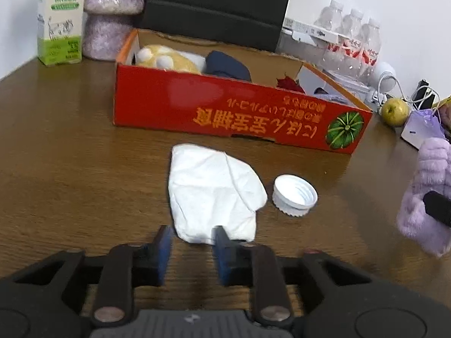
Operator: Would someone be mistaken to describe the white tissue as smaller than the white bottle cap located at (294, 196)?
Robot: yes
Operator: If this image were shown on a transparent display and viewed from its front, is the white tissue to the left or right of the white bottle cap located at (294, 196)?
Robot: left
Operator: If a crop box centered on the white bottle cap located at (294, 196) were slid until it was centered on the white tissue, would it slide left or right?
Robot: left
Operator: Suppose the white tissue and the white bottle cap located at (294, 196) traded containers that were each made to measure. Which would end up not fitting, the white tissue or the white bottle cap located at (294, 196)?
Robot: the white tissue
